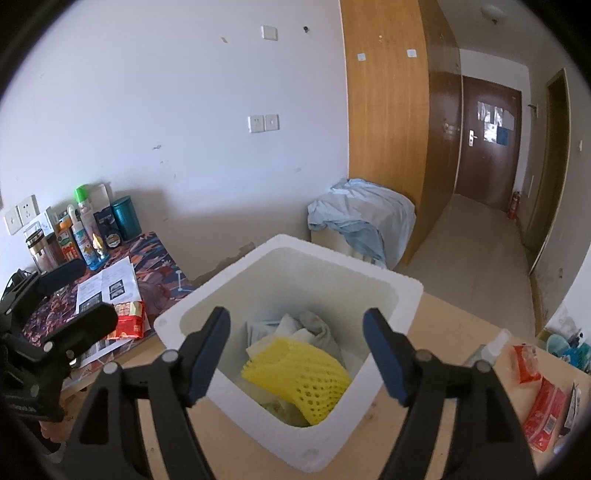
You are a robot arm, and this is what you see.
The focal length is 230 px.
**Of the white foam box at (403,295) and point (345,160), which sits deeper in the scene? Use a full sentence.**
In terms of distance to the camera, between the white foam box at (403,295) and point (345,160) the larger belongs to point (345,160).

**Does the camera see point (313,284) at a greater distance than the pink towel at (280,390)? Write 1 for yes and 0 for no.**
I can't spot any pink towel.

